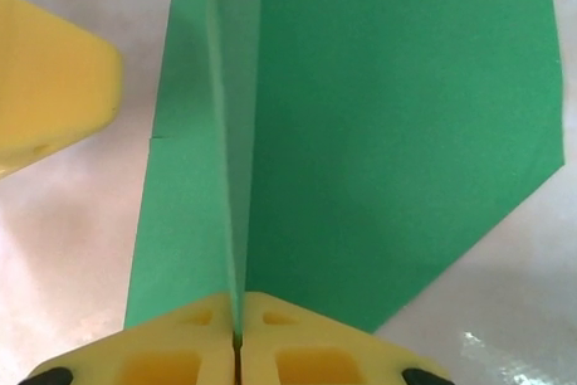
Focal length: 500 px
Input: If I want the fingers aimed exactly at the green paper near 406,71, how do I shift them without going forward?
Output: Right 4.0cm; up 3.3cm
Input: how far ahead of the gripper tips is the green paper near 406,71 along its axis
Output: 4.5cm
